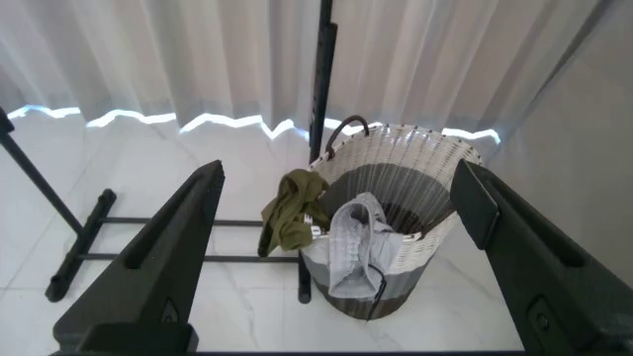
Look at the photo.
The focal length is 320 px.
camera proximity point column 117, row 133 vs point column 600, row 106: point column 600, row 106
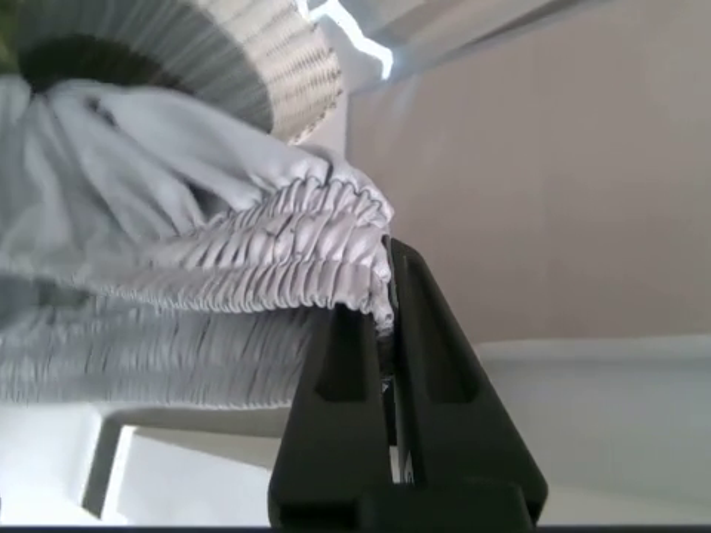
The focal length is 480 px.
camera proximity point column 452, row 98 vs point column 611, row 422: point column 611, row 422
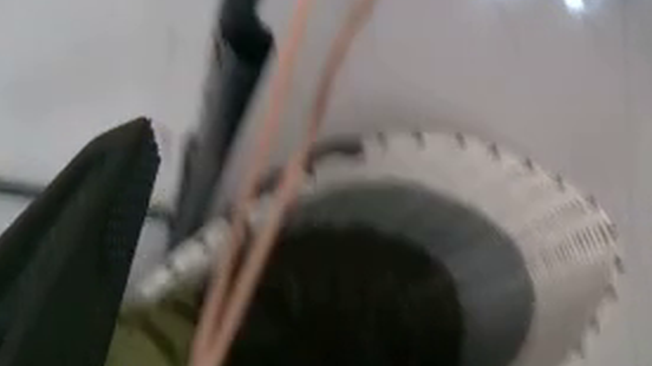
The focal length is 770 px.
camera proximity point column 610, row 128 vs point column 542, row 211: point column 542, row 211
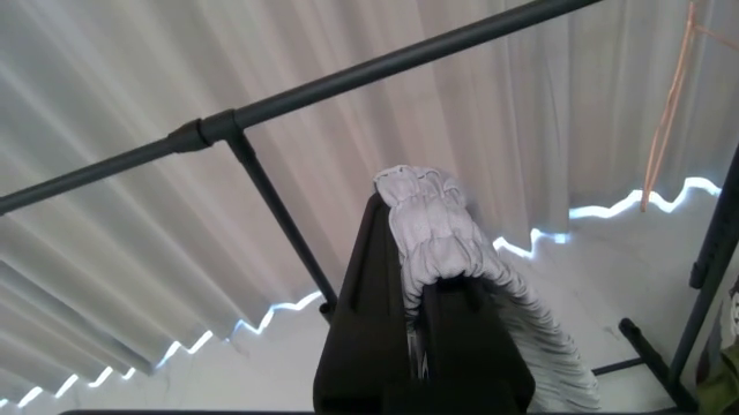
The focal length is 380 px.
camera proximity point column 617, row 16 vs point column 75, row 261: point column 617, row 16
